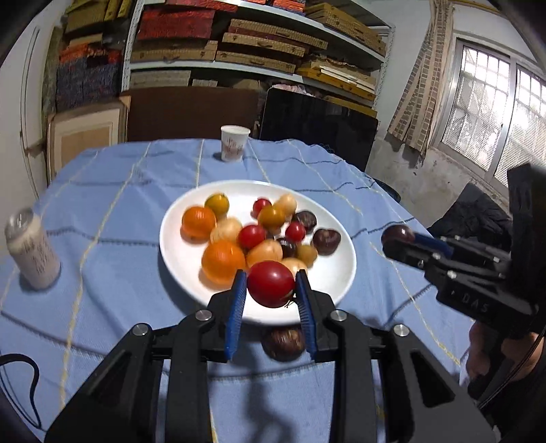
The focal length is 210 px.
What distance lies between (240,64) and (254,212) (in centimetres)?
121.2

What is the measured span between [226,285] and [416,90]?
5.756 ft

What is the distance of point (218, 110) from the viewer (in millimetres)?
1134

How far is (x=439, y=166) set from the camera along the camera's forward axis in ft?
3.56

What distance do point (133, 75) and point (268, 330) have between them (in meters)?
1.46

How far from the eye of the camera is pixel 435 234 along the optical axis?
101.5 centimetres

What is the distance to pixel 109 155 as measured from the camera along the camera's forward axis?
42.0 cm

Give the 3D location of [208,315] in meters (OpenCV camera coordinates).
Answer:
(-0.024, 0.035, 0.074)

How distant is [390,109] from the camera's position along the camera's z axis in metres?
1.36

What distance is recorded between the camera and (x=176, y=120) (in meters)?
1.07

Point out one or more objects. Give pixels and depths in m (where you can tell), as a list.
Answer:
- dark fruit (283,342): 0.169 m
- red tomato (271,288): 0.113 m
- white can (32,252)
- paper cup (233,143): 0.466 m
- white plate (338,272): 0.255 m

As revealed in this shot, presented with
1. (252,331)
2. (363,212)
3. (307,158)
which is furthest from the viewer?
(307,158)

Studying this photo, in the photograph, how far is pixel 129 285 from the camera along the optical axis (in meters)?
0.19

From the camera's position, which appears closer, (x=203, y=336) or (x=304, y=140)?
(x=203, y=336)

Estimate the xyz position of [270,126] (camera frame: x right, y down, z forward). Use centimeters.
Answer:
(0.3, -63.0, 124.1)

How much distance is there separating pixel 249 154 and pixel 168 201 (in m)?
0.31

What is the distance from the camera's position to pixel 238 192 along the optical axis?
0.34 meters

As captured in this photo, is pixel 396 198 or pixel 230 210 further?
pixel 396 198
